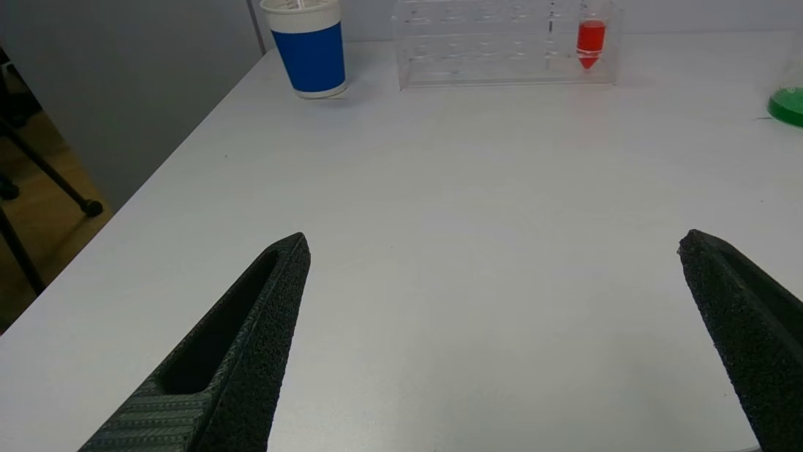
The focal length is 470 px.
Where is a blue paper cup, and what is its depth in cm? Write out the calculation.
Pixel: (323, 52)
Endpoints: (278, 50), (341, 45)
Apparent size = √((341 - 278)² + (50 - 45)²) = 63 px
Actual size ≈ 6.4 cm
Distance = focal length · actual size / apparent size = 470 · 6.4 / 63 = 47.7 cm
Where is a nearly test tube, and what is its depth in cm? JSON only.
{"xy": [589, 44], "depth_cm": 49.8}
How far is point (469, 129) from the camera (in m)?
0.444
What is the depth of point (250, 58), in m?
0.734
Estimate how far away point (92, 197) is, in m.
1.762
